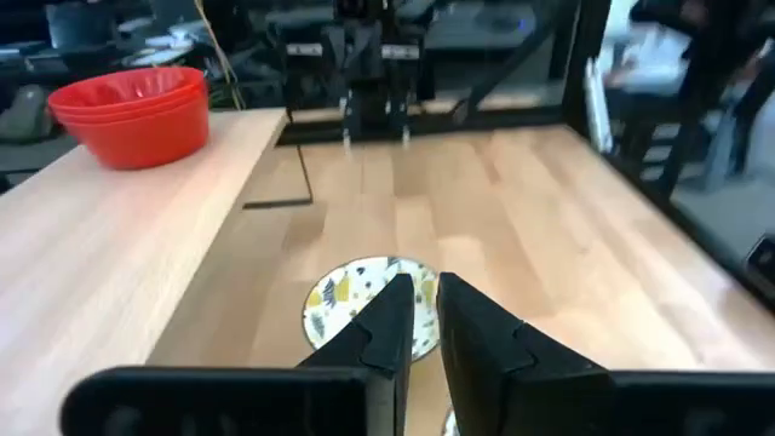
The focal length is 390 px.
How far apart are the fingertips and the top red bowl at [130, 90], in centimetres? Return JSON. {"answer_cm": 40.8}
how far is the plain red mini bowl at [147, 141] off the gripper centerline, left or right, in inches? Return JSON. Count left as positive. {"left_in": 8.5}
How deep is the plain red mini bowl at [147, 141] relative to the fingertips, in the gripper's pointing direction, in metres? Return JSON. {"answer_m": 0.232}
